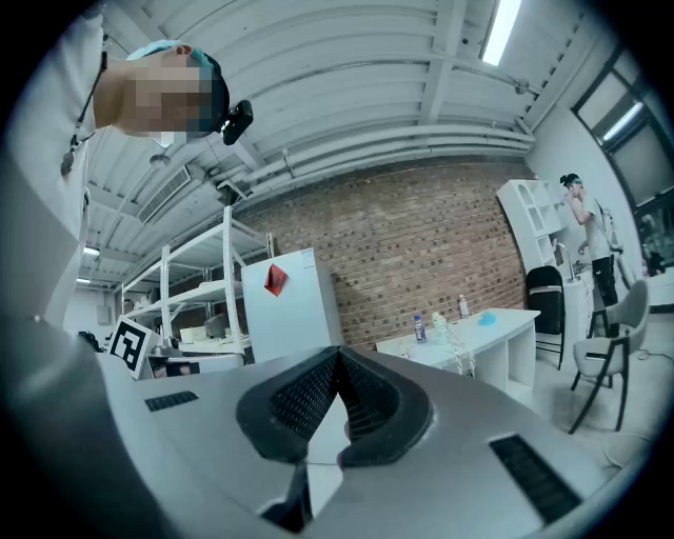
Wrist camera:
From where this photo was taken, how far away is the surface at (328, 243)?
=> The z-distance from the camera to the surface at (328, 243) is 5.0ft.
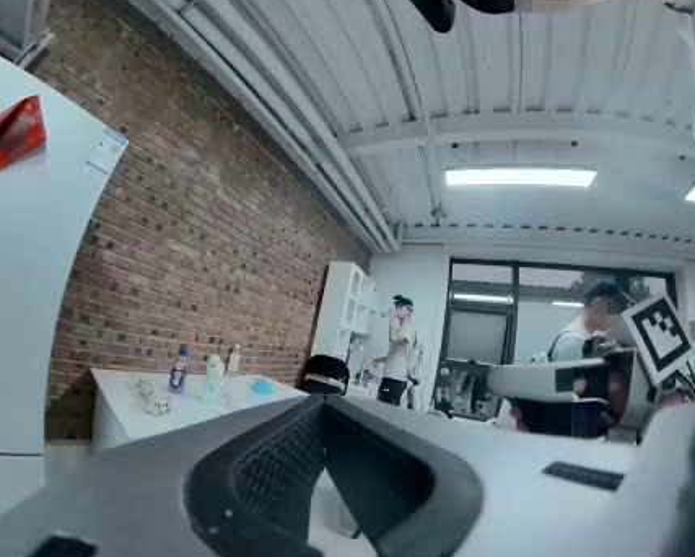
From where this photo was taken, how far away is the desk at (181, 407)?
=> The z-distance from the camera to the desk at (181, 407) is 2.5ft.
